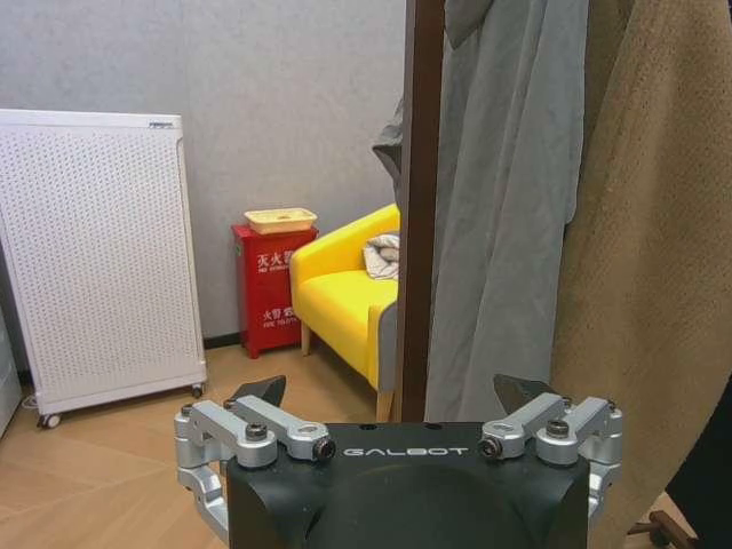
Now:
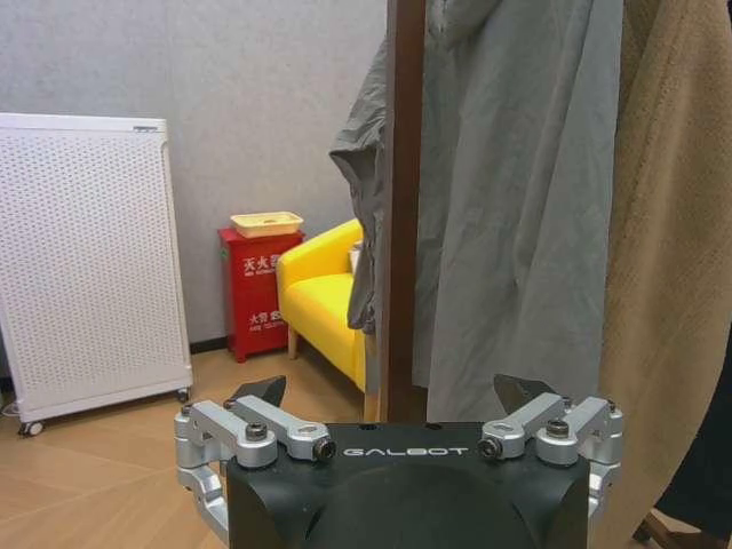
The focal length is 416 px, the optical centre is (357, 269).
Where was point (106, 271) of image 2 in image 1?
[122, 267]
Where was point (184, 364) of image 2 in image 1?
[198, 359]
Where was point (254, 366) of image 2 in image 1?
[267, 362]
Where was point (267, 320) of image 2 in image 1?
[280, 317]
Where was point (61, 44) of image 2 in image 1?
[79, 41]
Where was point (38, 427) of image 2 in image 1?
[55, 419]
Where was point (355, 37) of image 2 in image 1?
[370, 32]
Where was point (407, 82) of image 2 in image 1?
[426, 74]
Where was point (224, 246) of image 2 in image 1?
[238, 242]
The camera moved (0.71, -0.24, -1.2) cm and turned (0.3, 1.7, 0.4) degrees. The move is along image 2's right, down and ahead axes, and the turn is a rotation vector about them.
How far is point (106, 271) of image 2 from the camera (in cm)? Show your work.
In image 1: (122, 267)
Lens distortion: small
With the camera's turn undone = (122, 267) rotated by (-0.3, -1.7, -0.4) degrees = (105, 271)
Parallax in x = 105 - 106 = -1 px, too small to triangulate
Depth ~ 147.5 cm
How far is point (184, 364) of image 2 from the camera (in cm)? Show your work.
In image 1: (198, 359)
Lens distortion: small
With the camera's turn undone = (198, 359) rotated by (-0.3, -1.7, -0.4) degrees = (184, 364)
Parallax in x = 184 - 184 = 0 px, too small to triangulate
Depth ~ 168.3 cm
